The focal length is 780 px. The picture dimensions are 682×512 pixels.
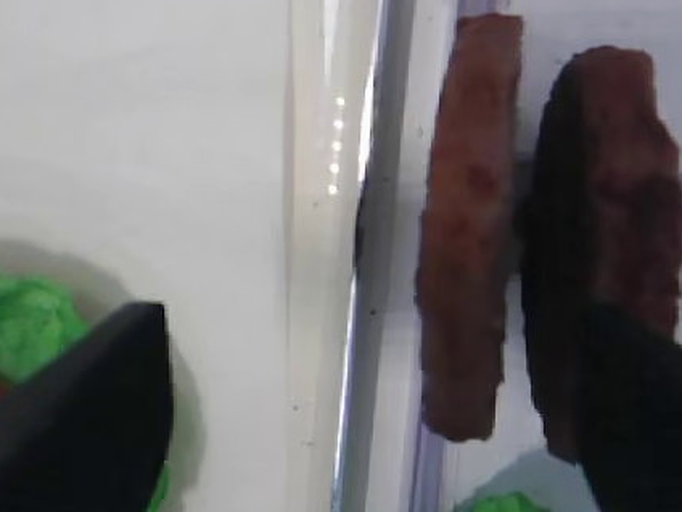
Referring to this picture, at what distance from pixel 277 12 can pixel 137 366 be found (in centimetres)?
14.1

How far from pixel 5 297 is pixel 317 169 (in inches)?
3.62

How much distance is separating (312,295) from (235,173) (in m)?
0.043

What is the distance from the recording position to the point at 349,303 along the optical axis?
23.6cm

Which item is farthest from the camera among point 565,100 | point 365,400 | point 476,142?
point 365,400

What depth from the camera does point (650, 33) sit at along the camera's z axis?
21.5cm

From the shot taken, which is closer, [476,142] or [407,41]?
[476,142]

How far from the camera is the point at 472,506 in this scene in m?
0.246

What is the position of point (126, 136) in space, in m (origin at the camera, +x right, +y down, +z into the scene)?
(-0.063, -0.035, 0.231)

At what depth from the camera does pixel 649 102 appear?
5.66 inches

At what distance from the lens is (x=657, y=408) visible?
93mm

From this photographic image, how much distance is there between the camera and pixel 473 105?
139 mm

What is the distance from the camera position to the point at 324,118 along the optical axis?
0.225m

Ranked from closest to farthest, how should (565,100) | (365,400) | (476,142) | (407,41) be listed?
(476,142) → (565,100) → (407,41) → (365,400)

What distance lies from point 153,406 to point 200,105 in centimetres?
13.0

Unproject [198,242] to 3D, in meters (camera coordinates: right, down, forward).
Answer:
(-0.042, -0.004, 0.236)

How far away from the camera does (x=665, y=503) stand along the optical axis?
0.092m

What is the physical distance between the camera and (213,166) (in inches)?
9.09

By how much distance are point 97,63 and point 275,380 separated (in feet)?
0.352

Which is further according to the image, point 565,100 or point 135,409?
point 565,100

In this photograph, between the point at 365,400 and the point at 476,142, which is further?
the point at 365,400

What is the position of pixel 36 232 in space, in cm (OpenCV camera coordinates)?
(-9.1, -0.7, 23.9)

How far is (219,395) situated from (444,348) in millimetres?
118
